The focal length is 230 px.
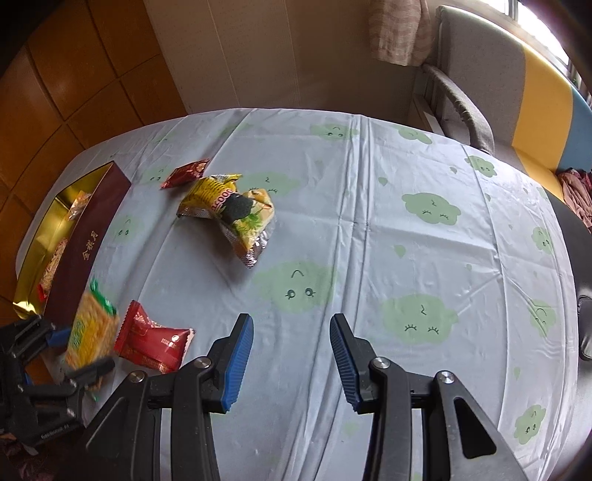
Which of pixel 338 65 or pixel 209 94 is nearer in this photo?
pixel 338 65

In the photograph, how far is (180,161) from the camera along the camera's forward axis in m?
0.289

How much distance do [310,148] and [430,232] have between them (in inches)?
6.87

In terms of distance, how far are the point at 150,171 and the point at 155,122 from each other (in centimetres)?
116.3

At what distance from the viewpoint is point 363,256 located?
0.189m

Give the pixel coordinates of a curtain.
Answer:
[398, 31]

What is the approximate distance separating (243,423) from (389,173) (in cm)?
28.2

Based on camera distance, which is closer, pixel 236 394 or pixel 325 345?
pixel 236 394

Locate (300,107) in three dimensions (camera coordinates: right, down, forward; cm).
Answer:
(5.5, -86.5, 109.5)

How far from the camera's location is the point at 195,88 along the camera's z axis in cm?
106.1

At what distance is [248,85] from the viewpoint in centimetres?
101.5

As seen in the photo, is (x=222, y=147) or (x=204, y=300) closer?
(x=204, y=300)

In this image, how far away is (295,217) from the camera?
21.5cm

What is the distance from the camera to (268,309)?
0.576 ft

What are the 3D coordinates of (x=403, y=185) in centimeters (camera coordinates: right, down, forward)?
(12.5, -8.2, 22.2)

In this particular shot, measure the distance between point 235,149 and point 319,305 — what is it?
0.233 m

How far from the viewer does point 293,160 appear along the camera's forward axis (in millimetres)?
254

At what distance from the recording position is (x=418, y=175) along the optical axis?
227 millimetres

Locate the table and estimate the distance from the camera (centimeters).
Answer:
(407, 259), 18.4 centimeters
